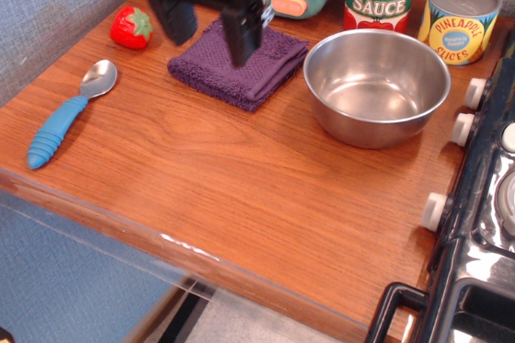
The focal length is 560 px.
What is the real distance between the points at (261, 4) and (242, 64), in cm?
5.0
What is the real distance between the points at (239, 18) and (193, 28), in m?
0.081
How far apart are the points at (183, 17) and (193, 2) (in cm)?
3.1
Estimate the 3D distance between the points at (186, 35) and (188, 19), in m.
0.011
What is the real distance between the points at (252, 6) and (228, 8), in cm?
1.5
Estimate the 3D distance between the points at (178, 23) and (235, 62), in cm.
5.5
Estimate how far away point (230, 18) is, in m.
0.338
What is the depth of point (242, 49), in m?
0.357
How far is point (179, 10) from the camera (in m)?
0.388
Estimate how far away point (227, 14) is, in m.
0.337
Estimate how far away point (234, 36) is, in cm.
34.9
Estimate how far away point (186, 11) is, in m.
0.394
